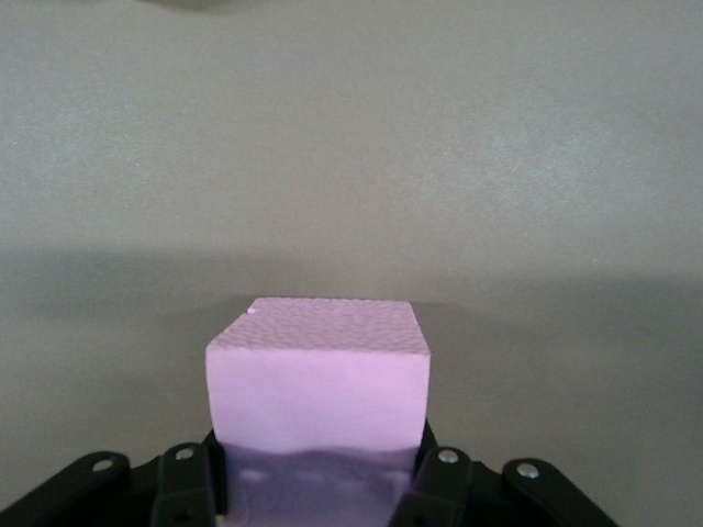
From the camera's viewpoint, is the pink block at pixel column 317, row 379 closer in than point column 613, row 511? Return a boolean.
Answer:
True
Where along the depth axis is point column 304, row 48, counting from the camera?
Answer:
That's 18.3 centimeters.
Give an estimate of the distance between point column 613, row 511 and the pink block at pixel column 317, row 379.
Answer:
Around 18.7 centimeters.
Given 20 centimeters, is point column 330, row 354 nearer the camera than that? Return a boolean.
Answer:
True
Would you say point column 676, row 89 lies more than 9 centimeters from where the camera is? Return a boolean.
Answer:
True
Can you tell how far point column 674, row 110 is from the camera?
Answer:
I'd say 18.9 centimeters.
